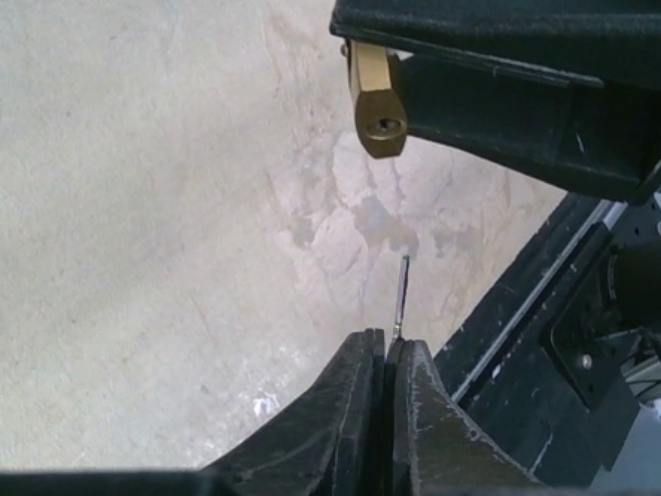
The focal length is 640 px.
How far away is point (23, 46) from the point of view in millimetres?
276

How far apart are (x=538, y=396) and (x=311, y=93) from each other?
0.772 ft

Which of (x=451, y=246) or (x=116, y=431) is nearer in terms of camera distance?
(x=116, y=431)

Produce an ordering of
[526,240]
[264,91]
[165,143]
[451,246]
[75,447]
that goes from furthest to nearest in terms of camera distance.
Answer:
[526,240] > [451,246] > [264,91] > [165,143] > [75,447]

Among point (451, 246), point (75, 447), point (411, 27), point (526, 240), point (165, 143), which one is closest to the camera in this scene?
point (411, 27)

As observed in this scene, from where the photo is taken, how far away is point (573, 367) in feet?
1.37

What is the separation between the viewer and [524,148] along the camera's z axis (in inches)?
6.66

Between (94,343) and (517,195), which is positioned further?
(517,195)

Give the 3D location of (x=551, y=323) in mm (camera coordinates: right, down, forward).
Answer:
(149, 51, 413)

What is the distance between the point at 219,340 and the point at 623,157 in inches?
7.73

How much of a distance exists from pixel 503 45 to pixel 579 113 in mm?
54

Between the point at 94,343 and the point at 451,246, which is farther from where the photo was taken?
the point at 451,246

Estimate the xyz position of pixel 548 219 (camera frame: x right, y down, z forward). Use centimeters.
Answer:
(15.8, -2.0, 44.5)

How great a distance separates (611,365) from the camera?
438mm

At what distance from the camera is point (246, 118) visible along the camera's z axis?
326mm

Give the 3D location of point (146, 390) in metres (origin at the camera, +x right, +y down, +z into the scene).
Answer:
(-0.074, 0.059, 0.278)

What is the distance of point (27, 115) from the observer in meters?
0.27

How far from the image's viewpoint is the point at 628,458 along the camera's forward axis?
437 mm

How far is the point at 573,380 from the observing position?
16.32 inches

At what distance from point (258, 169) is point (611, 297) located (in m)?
0.28

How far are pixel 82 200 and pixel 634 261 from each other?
0.35m

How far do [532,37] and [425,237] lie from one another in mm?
259

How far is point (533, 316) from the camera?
1.351 feet
